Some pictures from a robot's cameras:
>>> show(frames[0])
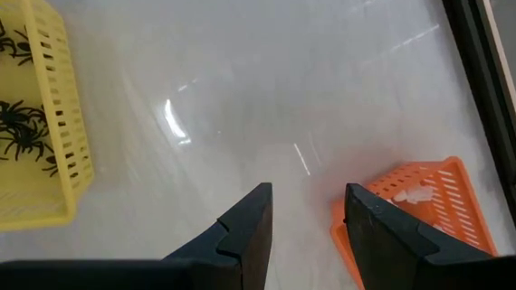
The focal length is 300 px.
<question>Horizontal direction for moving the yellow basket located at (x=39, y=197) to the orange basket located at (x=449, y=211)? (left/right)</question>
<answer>right</answer>
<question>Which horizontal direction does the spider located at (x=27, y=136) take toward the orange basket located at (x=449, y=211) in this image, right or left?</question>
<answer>right</answer>
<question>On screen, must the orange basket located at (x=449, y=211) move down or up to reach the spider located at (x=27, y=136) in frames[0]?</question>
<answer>up</answer>
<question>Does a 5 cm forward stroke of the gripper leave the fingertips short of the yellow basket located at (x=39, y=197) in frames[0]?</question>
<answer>Yes</answer>
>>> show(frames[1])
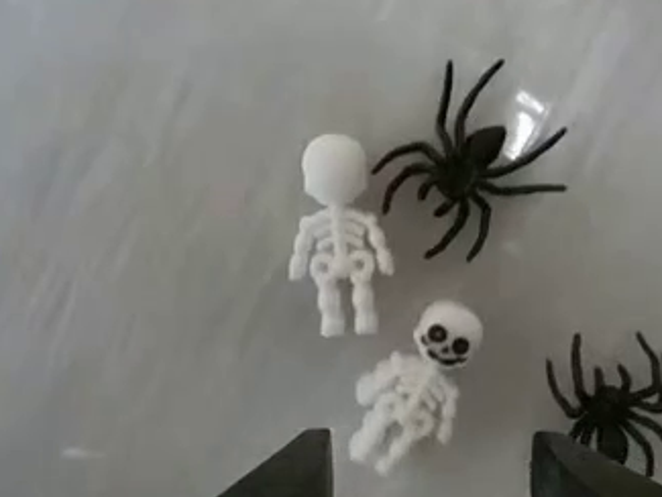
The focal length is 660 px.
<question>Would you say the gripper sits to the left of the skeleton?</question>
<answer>No</answer>
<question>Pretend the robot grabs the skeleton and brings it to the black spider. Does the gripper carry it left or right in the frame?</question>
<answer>right</answer>
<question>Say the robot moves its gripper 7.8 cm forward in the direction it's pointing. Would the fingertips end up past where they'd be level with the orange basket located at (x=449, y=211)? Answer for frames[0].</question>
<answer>No</answer>
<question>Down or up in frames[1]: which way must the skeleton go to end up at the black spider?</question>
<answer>up</answer>
